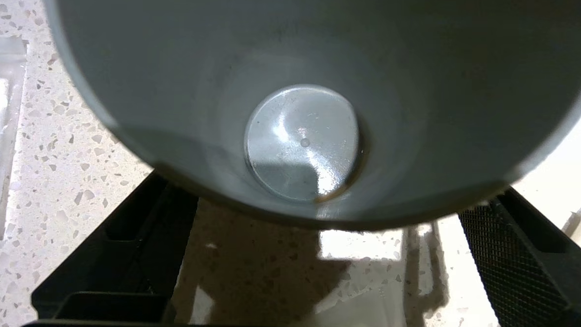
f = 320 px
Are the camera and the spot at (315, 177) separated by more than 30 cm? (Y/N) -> N
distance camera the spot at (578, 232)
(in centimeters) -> 13.5 cm.
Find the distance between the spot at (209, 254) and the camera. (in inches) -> 5.6 in.
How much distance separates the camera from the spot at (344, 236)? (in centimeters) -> Looks like 14.2 cm.
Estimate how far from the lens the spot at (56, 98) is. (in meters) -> Looks like 0.158 m.
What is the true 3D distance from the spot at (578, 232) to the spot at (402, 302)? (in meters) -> Somewhere around 0.083 m.
